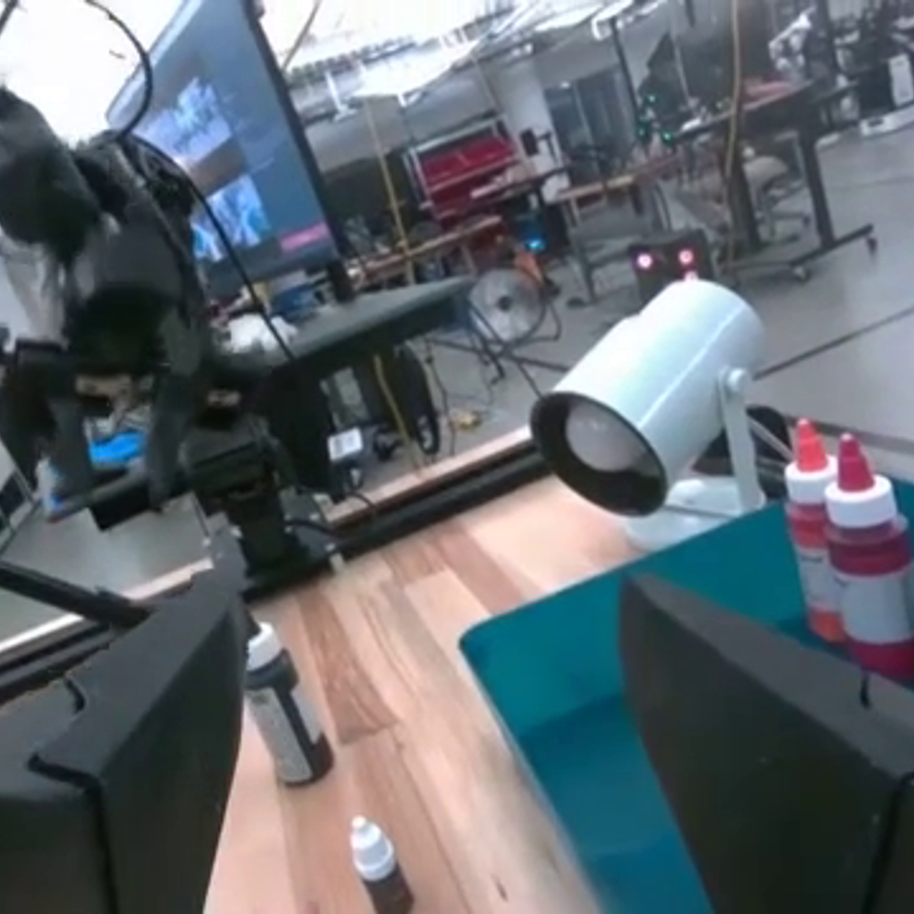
Q: In the wrist-mounted camera's picture, how far above or below the tool's aim does the dark bottle @ (379, 867) appear, in m?
A: 0.24 m down
Q: How far ahead along the tool axis is the pink bottle @ (869, 547) from the TCP, in m?
A: 0.24 m
Q: How far is the dark bottle @ (379, 867) beyond where the jaws currently end, along the gripper axis, in m?
A: 0.18 m
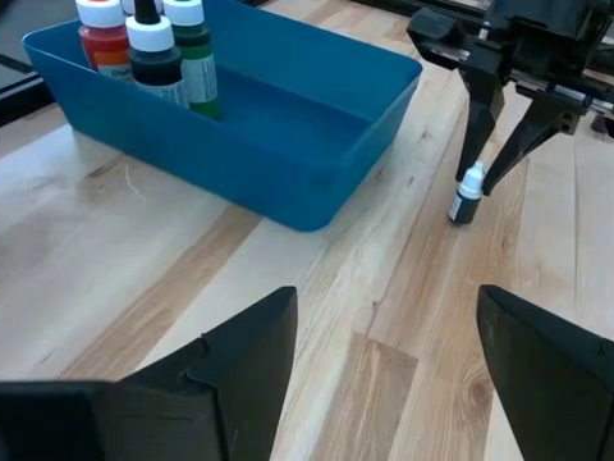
Q: In the wrist-mounted camera's picture, how far above or below the tool's aim does the bottle @ (101, 32) appear, in m?
A: 0.09 m up
Q: How far ahead along the tool axis is the bottle @ (101, 32) from the TCP, in m?
A: 0.21 m
